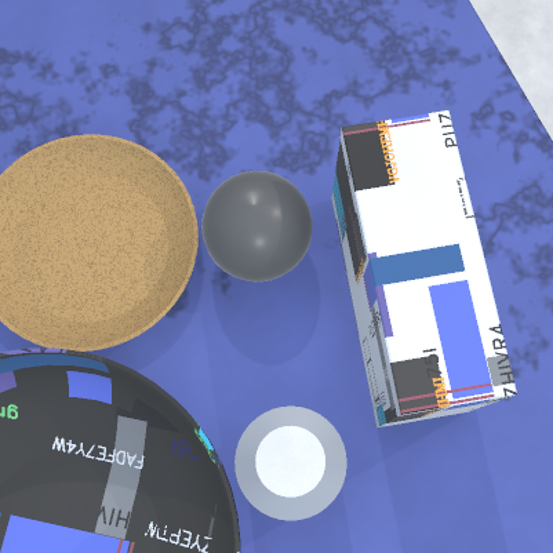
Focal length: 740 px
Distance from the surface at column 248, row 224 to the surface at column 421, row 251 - 9.7 centimetres
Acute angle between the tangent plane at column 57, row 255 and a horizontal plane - 0 deg
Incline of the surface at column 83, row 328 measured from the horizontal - 33 deg
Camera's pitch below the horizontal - 75 deg
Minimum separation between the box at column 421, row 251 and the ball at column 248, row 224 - 1.8 centimetres
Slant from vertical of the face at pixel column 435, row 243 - 90 deg
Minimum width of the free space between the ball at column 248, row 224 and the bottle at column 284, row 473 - 7.8 centimetres
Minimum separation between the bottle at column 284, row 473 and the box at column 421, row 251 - 2.8 centimetres
